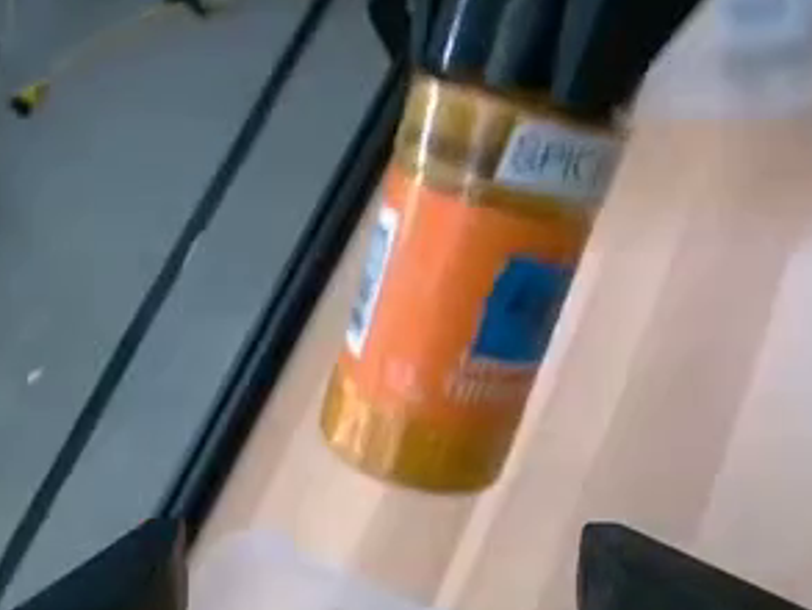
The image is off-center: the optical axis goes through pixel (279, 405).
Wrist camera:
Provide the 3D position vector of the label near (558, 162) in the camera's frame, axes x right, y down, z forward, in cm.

(5.3, -4.6, 17.0)

